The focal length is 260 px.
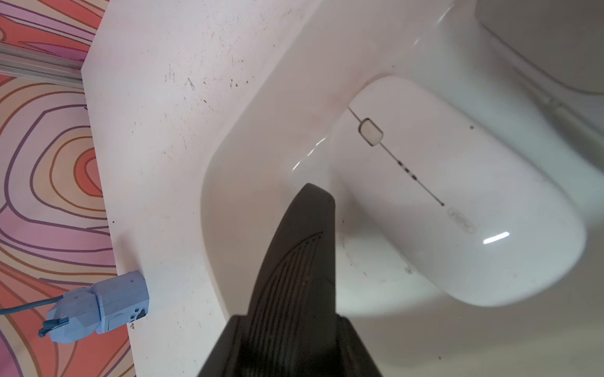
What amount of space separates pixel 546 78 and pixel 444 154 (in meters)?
0.04

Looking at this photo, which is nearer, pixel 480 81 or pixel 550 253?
pixel 550 253

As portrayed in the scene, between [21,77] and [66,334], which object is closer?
[66,334]

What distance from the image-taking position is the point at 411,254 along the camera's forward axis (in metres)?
0.12

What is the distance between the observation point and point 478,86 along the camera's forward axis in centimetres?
12.1

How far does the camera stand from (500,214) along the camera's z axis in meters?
0.10

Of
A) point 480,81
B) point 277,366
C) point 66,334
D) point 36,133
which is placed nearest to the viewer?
point 277,366

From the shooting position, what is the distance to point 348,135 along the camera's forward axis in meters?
0.14

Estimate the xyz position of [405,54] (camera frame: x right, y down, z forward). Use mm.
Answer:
(52, -64, 136)

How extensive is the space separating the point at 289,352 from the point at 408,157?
0.09m

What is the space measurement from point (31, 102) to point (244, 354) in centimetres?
60.7

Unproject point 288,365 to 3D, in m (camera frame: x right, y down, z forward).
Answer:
(-0.004, 0.042, 0.067)

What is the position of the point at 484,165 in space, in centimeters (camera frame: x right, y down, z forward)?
(6.9, -0.8, 10.4)

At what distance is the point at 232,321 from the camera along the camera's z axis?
0.09m

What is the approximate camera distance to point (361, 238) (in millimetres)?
158

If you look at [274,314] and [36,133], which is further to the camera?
[36,133]

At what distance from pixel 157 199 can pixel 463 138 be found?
32.0cm

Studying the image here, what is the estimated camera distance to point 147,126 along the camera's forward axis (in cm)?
31.8

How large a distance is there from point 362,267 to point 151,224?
28.4 cm

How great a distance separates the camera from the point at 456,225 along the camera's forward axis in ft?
0.35

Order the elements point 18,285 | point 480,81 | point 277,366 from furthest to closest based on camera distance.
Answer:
point 18,285 → point 480,81 → point 277,366

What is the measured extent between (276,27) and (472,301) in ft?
0.63

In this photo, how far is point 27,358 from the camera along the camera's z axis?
13.76 inches
